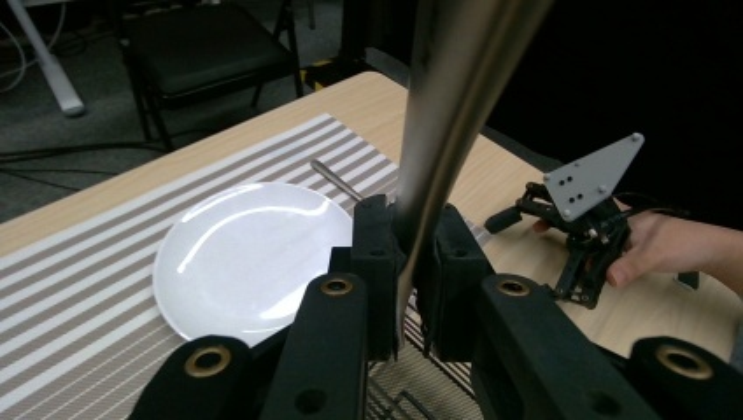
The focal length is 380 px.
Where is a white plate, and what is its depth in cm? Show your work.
Position in the image: (244, 252)
Edges: (184, 337), (297, 186)
Apparent size = sqrt((297 - 184)**2 + (337 - 186)**2) = 189 px
Real size ~ 19.2 cm
Distance = focal length * real size / apparent size = 380 * 19.2 / 189 = 38.6 cm
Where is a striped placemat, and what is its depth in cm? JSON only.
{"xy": [88, 340], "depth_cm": 32.2}
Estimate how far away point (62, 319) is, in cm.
33.1
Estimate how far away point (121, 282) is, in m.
0.359
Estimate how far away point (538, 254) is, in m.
0.430
